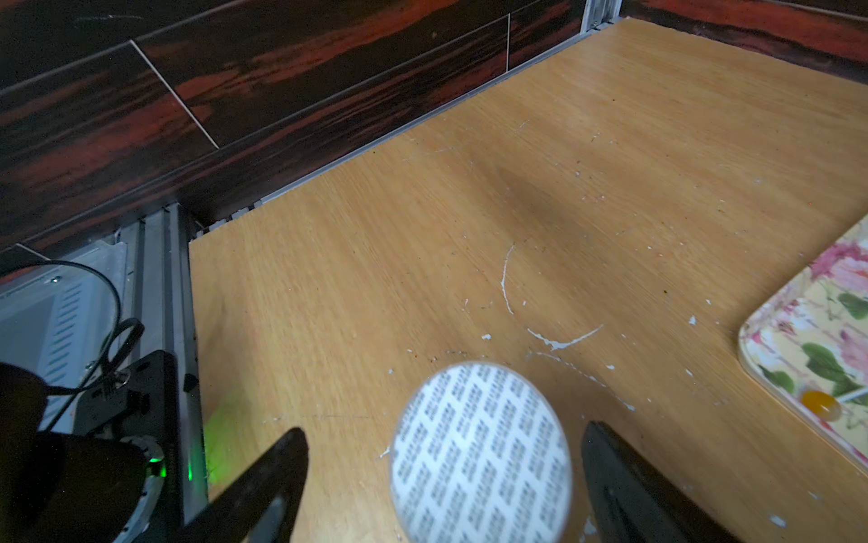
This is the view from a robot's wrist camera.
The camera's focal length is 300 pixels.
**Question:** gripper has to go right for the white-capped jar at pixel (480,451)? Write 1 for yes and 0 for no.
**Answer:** 1

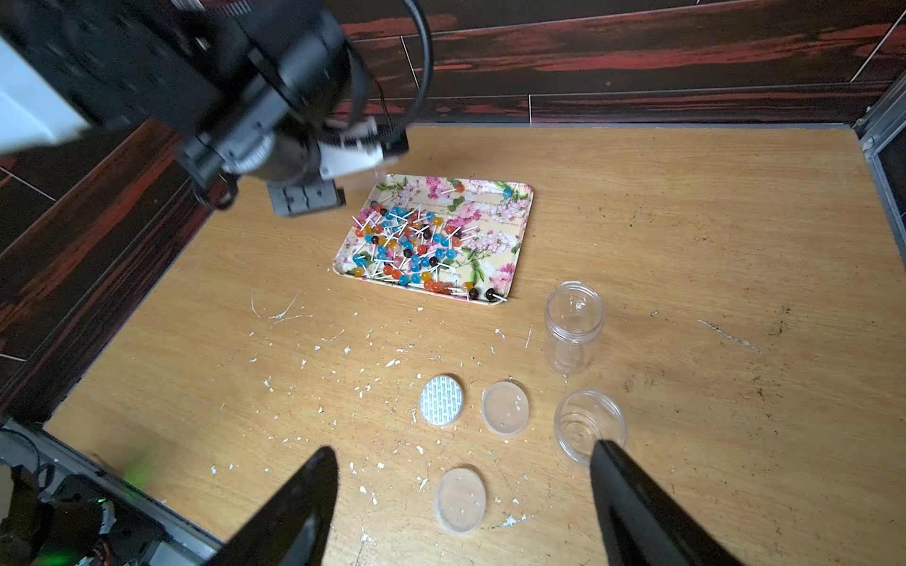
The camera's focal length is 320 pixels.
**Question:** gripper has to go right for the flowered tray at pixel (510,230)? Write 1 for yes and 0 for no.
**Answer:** 1

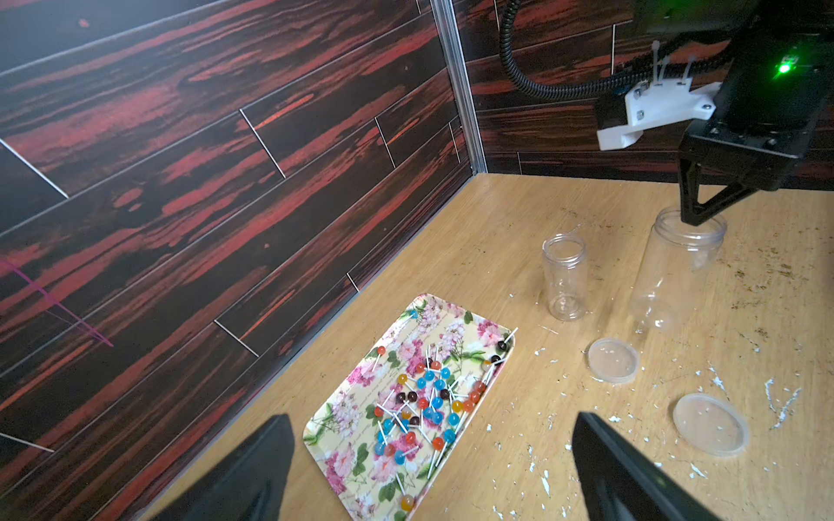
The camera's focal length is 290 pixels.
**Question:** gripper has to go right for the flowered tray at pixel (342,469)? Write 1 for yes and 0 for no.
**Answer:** 0

